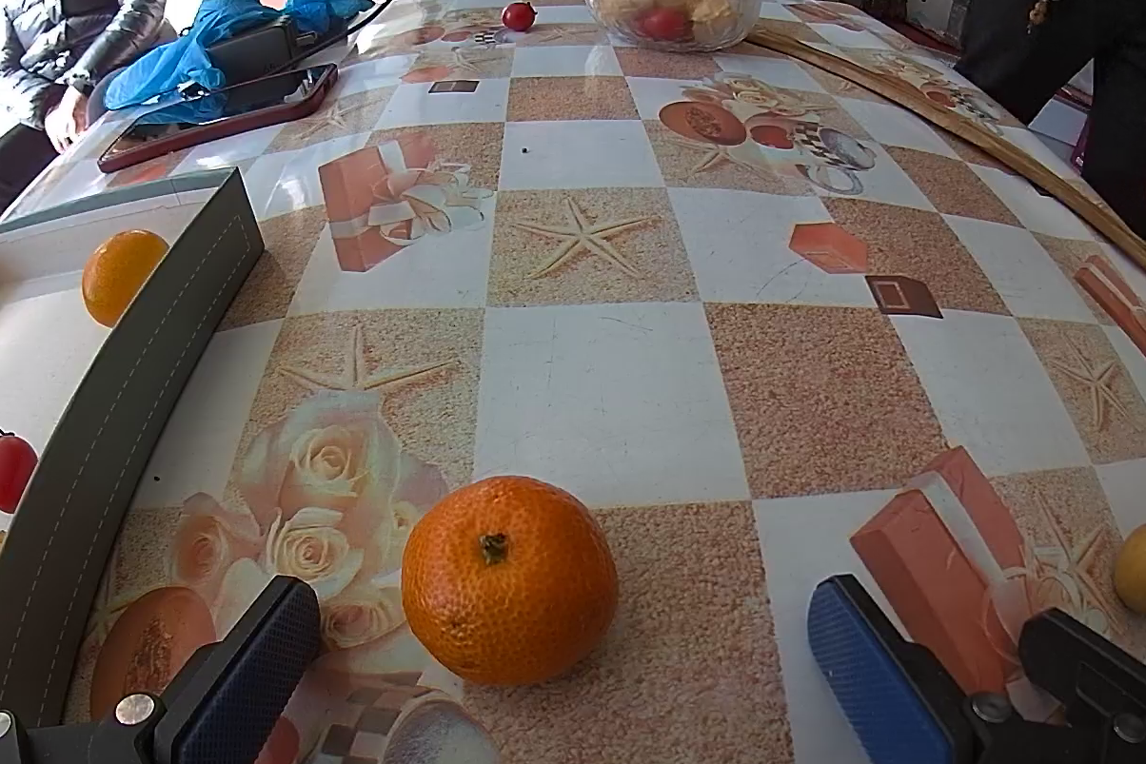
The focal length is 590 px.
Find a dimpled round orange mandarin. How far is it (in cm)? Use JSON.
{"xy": [510, 585], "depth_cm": 8.8}
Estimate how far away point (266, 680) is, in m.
0.08
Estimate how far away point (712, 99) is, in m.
0.27
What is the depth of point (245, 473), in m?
0.13
